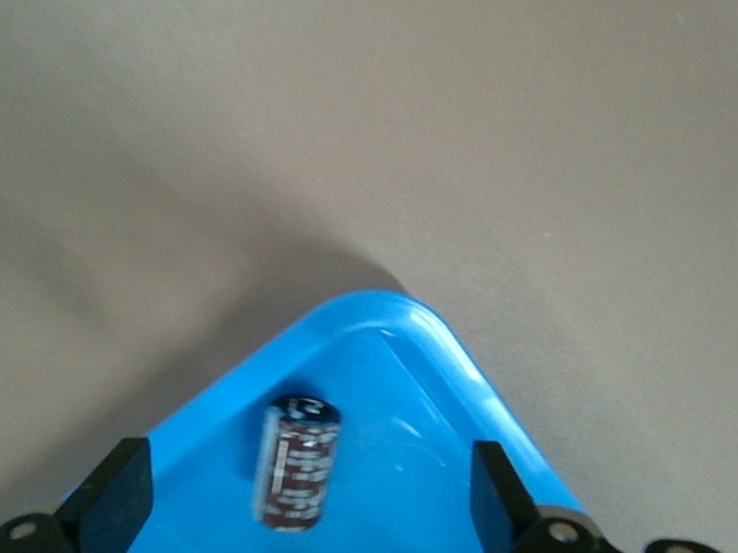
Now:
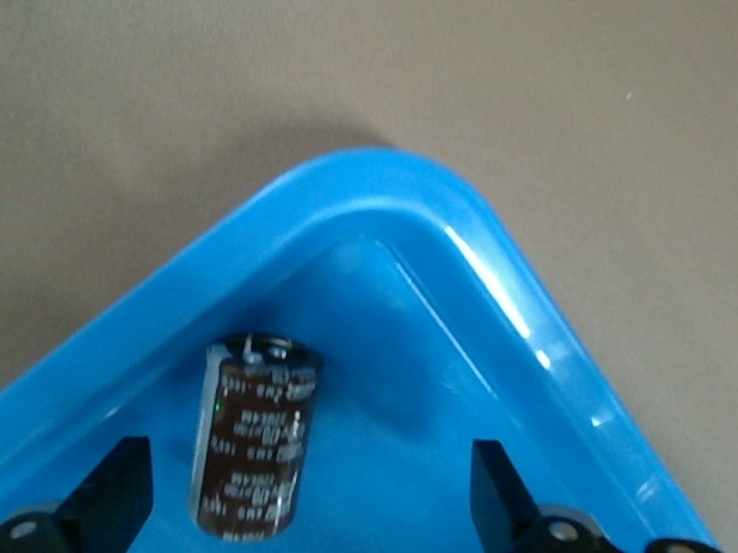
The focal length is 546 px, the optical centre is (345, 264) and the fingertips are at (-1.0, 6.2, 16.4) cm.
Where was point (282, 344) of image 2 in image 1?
[317, 404]
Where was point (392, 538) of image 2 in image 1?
[392, 534]
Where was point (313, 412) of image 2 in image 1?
[336, 450]
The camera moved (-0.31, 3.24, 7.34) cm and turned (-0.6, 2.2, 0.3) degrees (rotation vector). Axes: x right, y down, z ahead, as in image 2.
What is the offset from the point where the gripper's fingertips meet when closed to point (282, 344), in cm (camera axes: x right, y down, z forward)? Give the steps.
In image 1: (317, 404)
Lens distortion: small
Corrected for the turn = (317, 404) rotated by (0.6, -2.2, -0.3) degrees = (297, 398)
Disparity in y = 398 - 344 = 54 px
Pixels from centre = 398 - 264 = 134 px
Depth = (focal length · move down - pixels from centre · move ahead) / disparity = (546 · 3.24 - 134 · 7.34) / 54 = (1769.04 - 983.56) / 54 = 785.48 / 54 = 14.5 cm
Right of the camera = (x - centre x) · depth / focal length = (282 - 345) · 14.5 / 546 = -1.7 cm
Down from the camera = (y - centre y) · depth / focal length = (344 - 264) · 14.5 / 546 = 2.1 cm
Offset = (right, down, depth) - fingertips = (-1.7, 2.1, 14.5) - (-1.0, 6.2, 16.4) = (-0.7, -4.1, -1.9) cm
If I closed now, would that point be between the fingertips? no
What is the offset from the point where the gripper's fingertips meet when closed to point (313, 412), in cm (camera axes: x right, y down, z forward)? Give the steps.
In image 1: (336, 450)
Lens distortion: small
Corrected for the turn = (336, 450) rotated by (0.6, -2.2, -0.3) degrees = (316, 444)
Disparity in y = 444 - 412 = 32 px
Pixels from centre = 444 - 264 = 180 px
Depth = (focal length · move down - pixels from centre · move ahead) / disparity = (546 · 3.24 - 180 · 7.34) / 32 = (1769.04 - 1321.2) / 32 = 447.84 / 32 = 14.0 cm
Right of the camera = (x - centre x) · depth / focal length = (313 - 345) · 14.0 / 546 = -0.8 cm
Down from the camera = (y - centre y) · depth / focal length = (412 - 264) · 14.0 / 546 = 3.8 cm
Offset = (right, down, depth) - fingertips = (-0.8, 3.8, 14.0) - (-1.0, 6.2, 16.4) = (0.2, -2.4, -2.4) cm
If I closed now, would that point be between the fingertips? no
